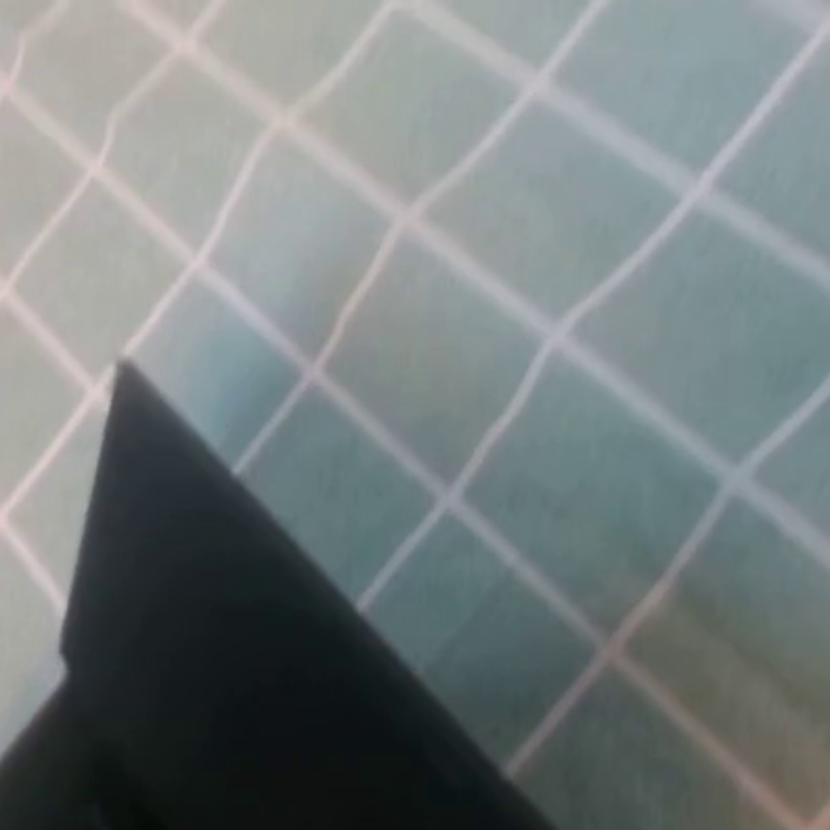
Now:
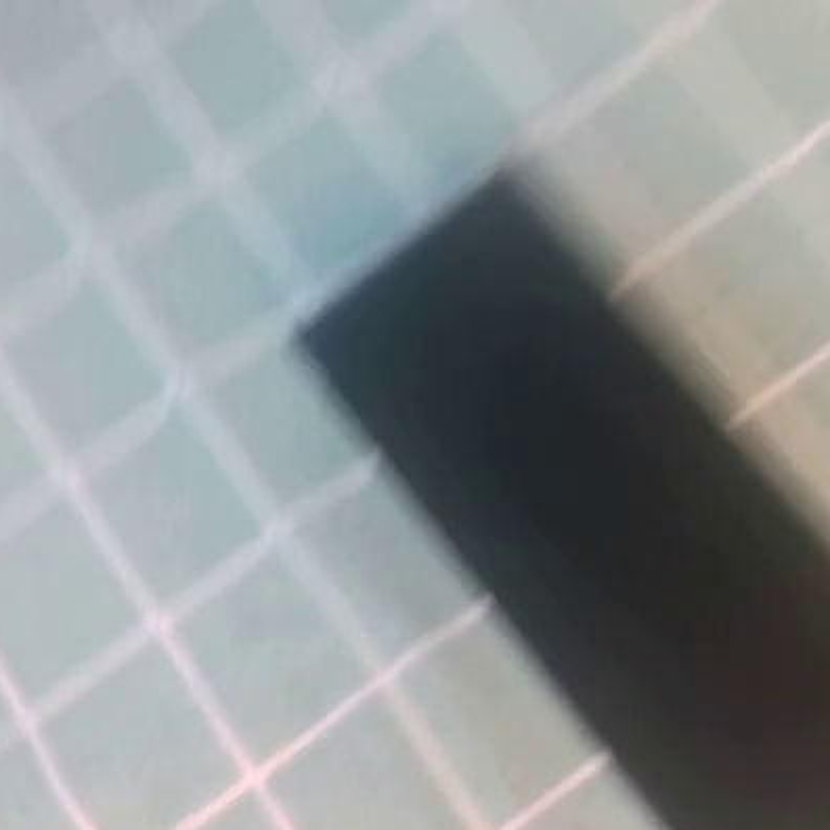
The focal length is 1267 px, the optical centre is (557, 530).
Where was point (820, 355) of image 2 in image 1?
[546, 714]
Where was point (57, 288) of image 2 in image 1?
out of view
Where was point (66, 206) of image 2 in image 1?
out of view
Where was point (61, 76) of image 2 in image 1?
out of view
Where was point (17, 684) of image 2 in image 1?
out of view
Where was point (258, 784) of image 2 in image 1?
out of view
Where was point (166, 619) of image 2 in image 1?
out of view
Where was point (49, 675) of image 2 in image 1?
out of view
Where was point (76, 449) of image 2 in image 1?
out of view
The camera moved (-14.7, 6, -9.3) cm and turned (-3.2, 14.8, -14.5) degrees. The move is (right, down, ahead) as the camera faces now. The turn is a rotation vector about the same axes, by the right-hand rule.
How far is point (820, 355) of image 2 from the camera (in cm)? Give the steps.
Match in image 1: (546, 714)
Lens distortion: small
Corrected for the turn = (546, 714) rotated by (3.2, -14.8, 14.5) degrees = (176, 597)
Parallax in x = 176 - 820 = -644 px
Pixels from centre = 176 - 557 = -381 px
Depth = (focal length × move right - pixels from centre × move ahead) / parallax = (1267 × (-14.7) - (-381) × (-9.3)) / (-644) = (-18624.9 - 3543.3) / (-644) = -22168.2 / (-644) = 34.4 cm
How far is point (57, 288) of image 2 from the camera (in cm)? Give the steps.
Match in image 1: out of view, so can't triangulate
Estimated depth ≈ 37.7 cm
